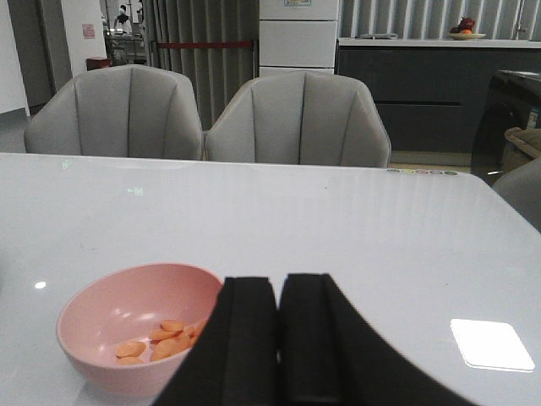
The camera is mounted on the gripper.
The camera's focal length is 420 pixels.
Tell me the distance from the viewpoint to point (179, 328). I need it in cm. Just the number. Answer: 38.0
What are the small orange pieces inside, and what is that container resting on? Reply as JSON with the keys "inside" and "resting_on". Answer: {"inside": "pink bowl", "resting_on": "white table"}
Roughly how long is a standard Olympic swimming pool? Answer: 50 metres
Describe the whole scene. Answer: A bowl with some small orange pieces in it sits on a large white table, and the dark fingers of a gripper reach in from the bottom edge. Padded grey chairs stand around the table. Behind them are a white fridge-like unit, a dark counter with a pale top, and corrugated or curtain-like panels.
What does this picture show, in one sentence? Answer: It shows a robot gripper's view over a white table with a pink bowl on it, with grey chairs and a kitchen-like area behind.
